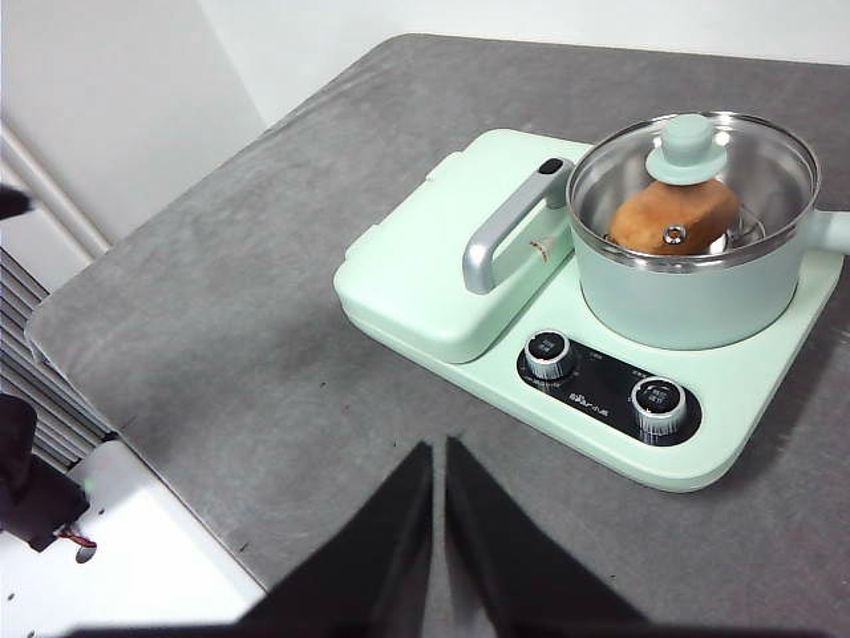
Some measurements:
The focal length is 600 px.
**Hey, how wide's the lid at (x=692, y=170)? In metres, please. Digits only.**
0.099

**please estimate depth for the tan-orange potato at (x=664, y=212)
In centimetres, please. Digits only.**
40.0

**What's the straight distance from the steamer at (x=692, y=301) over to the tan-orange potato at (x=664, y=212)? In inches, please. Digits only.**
2.5

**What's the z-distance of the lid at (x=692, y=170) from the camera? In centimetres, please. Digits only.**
38.4

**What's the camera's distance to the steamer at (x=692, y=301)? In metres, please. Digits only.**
0.384

